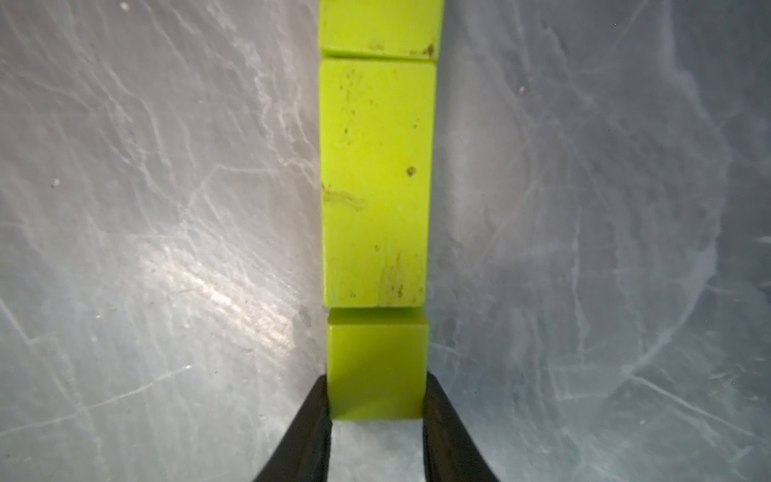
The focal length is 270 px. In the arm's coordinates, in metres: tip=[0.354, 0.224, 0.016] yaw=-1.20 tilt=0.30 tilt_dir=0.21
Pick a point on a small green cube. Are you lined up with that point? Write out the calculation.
Small green cube: at (378, 367)
Spot straight below the gripper: (378, 389)
Gap right in the picture: about -0.001 m
Gap up in the picture: about 0.016 m
Picture right, in the arm's axes = (cos(yaw), sin(yaw)) = (cos(-1.20), sin(-1.20)) = (0.362, -0.932)
Picture up, in the arm's axes = (-sin(yaw), cos(yaw)) = (0.932, 0.362)
Move = gap right * picture right + gap up * picture up = -0.001 * (0.362, -0.932) + 0.016 * (0.932, 0.362) = (0.015, 0.007) m
Goal = tip + move = (0.354, 0.224) + (0.015, 0.007) = (0.369, 0.231) m
Length of the move = sqrt(0.015^2 + 0.007^2) = 0.017 m
Lined up (within 0.02 m)? 0.017 < 0.02, so yes
